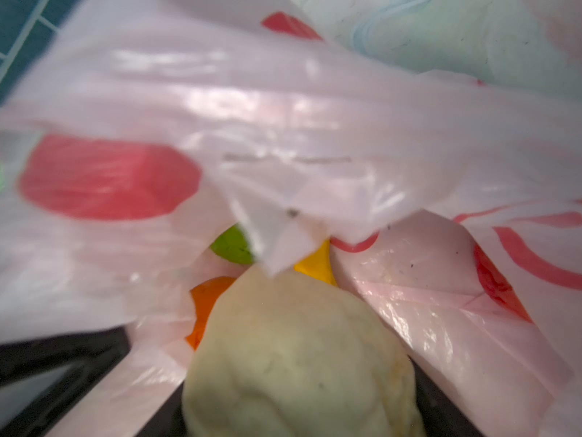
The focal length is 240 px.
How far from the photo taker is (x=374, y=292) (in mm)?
192

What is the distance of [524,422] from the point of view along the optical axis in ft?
0.51

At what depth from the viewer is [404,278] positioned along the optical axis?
18.7 cm

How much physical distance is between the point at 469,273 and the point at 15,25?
564mm

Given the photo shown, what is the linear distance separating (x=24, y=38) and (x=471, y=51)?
52.0cm

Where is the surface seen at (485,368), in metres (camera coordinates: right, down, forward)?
(0.139, 0.100, 0.166)

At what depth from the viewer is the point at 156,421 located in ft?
0.22

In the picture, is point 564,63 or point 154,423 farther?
point 564,63

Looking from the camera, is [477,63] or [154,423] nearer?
[154,423]

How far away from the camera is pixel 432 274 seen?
182mm

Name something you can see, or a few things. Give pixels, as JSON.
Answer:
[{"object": "orange ball", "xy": [207, 299]}, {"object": "green ball", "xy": [231, 246]}, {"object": "blurred cream ball", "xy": [298, 359]}]

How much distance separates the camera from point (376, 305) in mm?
190

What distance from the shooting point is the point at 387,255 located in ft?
0.63

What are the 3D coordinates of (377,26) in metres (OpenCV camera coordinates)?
(0.078, -0.160, 0.221)

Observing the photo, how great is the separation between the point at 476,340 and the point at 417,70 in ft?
0.67

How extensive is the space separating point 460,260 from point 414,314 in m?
0.05

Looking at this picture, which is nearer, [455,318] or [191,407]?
[191,407]

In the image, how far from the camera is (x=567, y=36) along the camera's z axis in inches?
7.14
